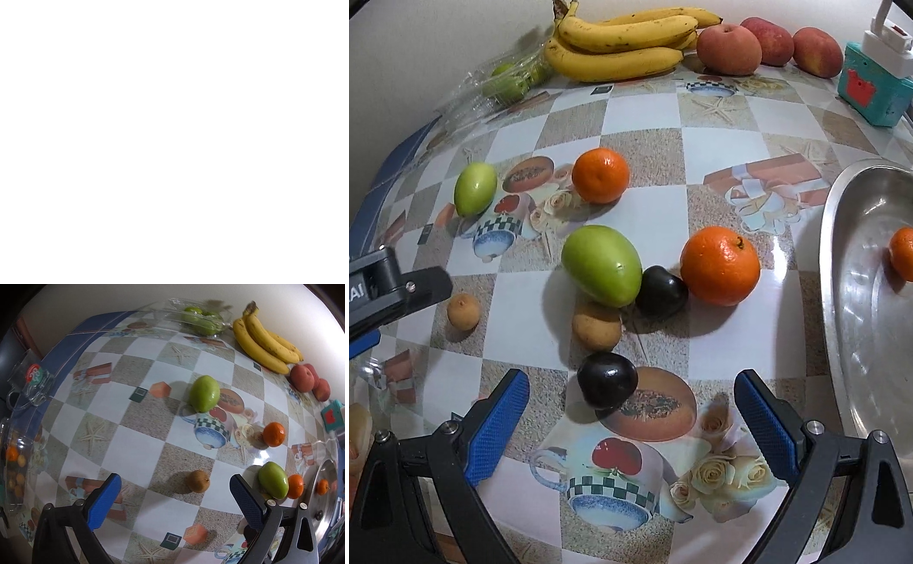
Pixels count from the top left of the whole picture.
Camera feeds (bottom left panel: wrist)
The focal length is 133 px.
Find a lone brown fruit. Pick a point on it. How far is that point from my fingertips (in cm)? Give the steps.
Where the fingertips would meet: at (174, 470), depth ≈ 13.1 cm
Lone brown fruit: at (198, 481), depth ≈ 13.1 cm
Ahead = object depth − fingertip depth = 13.1 − 13.1 = 0.0 cm
Right of the fingertips ≈ 2.5 cm
Down from the fingertips ≈ 1.3 cm
Total distance = √(ahead² + right² + down²) = √(0.0² + 2.5² + 1.3²) = 2.8 cm
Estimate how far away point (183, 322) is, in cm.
22.8
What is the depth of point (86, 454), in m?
0.151
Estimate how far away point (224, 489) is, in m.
0.150
